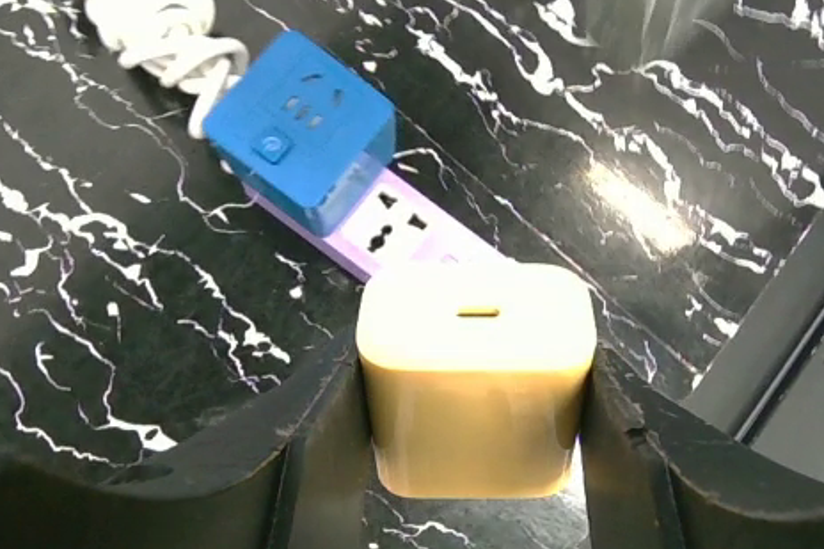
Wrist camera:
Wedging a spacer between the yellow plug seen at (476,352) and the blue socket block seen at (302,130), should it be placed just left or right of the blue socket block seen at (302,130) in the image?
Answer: right
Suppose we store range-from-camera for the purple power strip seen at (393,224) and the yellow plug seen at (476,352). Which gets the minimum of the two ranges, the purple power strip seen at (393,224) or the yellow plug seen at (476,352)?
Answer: the yellow plug
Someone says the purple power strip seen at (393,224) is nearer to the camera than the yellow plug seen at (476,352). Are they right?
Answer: no
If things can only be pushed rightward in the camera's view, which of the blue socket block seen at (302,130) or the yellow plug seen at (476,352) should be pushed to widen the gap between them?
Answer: the yellow plug
